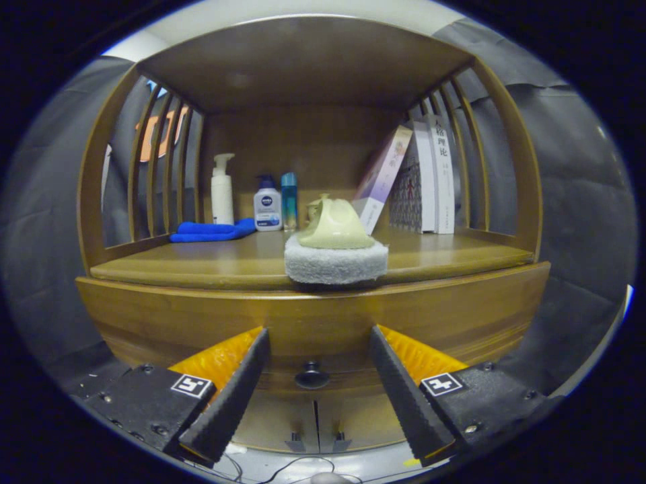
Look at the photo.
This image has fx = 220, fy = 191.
<question>distance camera pixel (190, 342)
Options: 9cm | 13cm</question>
<answer>13cm</answer>
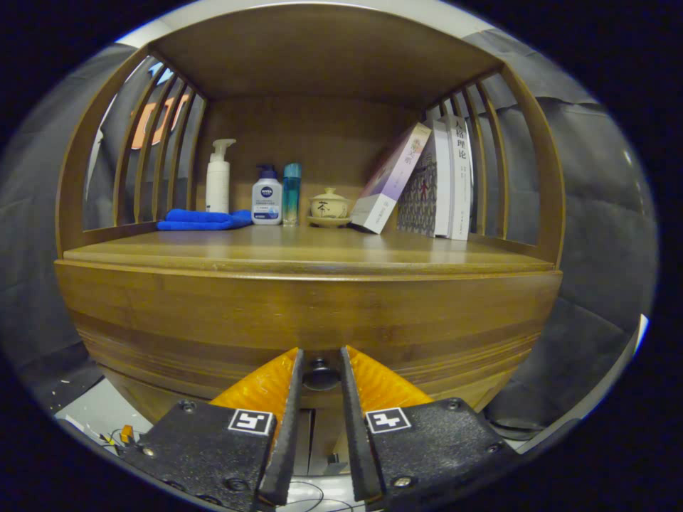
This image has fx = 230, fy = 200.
<question>distance camera pixel (249, 302)
Options: 53cm | 13cm | 26cm | 108cm</question>
<answer>13cm</answer>
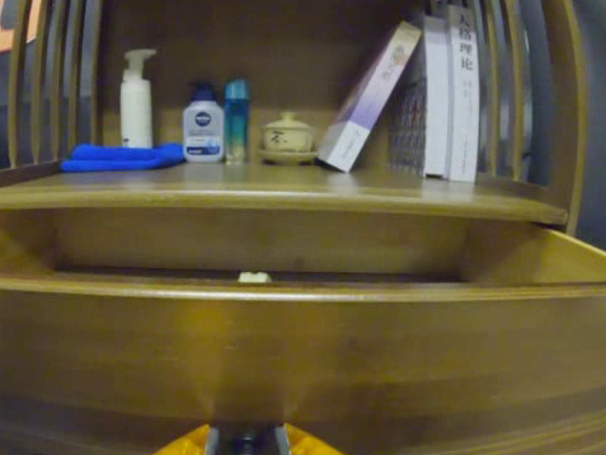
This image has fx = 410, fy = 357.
<question>distance camera pixel (518, 43)
Options: 56cm | 36cm | 15cm | 23cm</question>
<answer>36cm</answer>
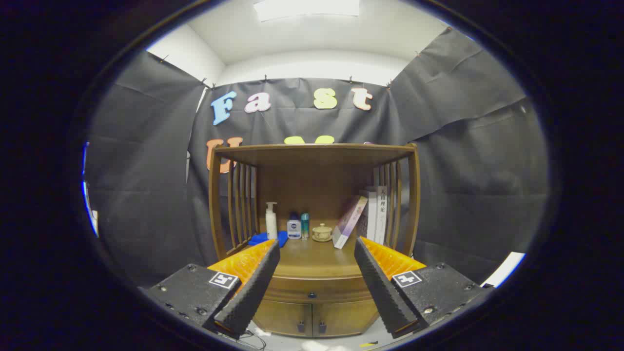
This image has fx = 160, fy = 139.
<question>distance camera pixel (380, 135)
Options: 492cm | 115cm | 186cm | 303cm</question>
<answer>115cm</answer>
